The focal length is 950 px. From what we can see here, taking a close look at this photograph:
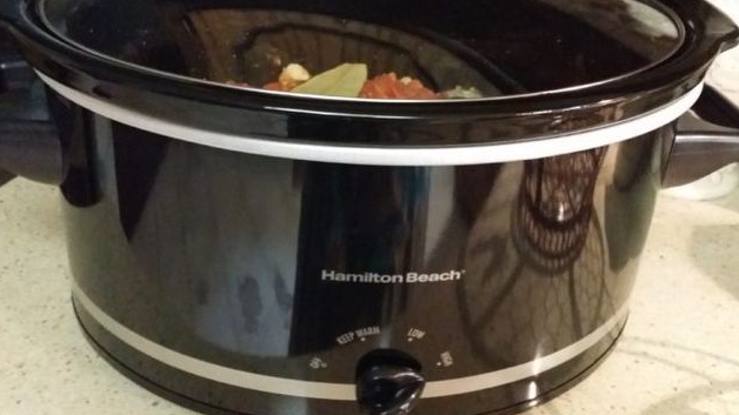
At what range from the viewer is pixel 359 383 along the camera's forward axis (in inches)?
21.5

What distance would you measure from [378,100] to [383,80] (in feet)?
0.74

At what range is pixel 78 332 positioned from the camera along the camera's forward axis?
2.24 feet

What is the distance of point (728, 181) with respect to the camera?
96 cm

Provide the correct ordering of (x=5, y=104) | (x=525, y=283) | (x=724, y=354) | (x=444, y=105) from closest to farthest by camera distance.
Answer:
(x=444, y=105) → (x=525, y=283) → (x=724, y=354) → (x=5, y=104)

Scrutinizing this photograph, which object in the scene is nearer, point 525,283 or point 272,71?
point 525,283

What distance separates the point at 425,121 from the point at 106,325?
28 cm

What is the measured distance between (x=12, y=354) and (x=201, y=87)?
11.5 inches

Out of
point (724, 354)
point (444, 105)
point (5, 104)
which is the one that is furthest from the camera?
point (5, 104)

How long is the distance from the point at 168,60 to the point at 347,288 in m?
0.24

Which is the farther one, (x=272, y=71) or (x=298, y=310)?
(x=272, y=71)

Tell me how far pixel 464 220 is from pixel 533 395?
0.55ft

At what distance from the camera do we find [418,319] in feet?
1.78

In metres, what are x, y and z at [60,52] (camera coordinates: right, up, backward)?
(-0.17, 0.08, -0.51)

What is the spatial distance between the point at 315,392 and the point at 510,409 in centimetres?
14

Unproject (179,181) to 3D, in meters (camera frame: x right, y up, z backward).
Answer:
(-0.11, 0.01, -0.53)

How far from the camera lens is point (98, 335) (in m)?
0.64

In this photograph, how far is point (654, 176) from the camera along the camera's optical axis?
24.2 inches

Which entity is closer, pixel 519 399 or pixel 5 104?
pixel 519 399

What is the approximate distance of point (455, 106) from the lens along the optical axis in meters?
0.47

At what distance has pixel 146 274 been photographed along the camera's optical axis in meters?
0.58

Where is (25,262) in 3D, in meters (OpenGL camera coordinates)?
(-0.28, -0.04, -0.76)

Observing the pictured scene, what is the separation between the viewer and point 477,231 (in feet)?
1.74
